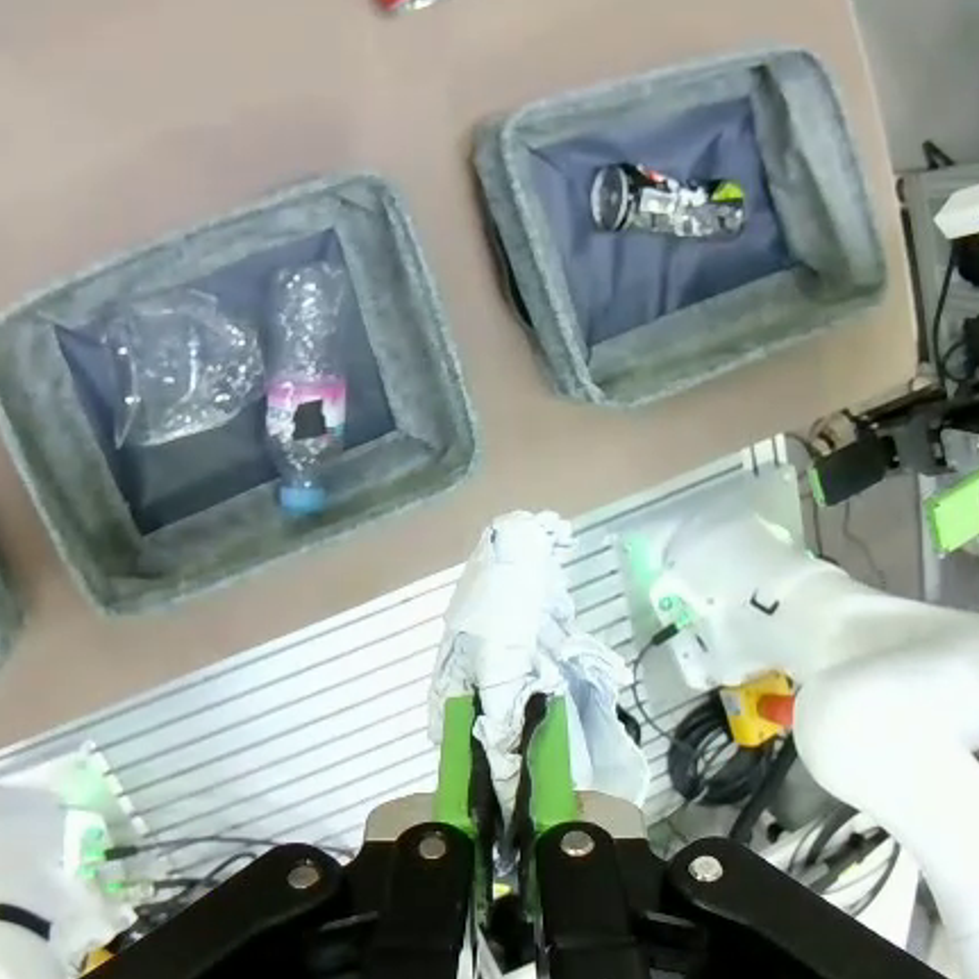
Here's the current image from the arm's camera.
Suppose a camera move to centre the bottle at (305, 371) is too large. Which side of centre will the bottle at (305, 371) end up on, right or left?
right
Compared with the spot now at the image centre, does the blue cap at (300, 500) slip out of the picture earlier or later when the camera turns right?
earlier
To slide the blue cap at (300, 500) away from the centre of the photo, which side of it should I push, right or left?
right
Which way should the camera pan to push the bottle at (305, 371) further from the centre of the view, left or right?
right
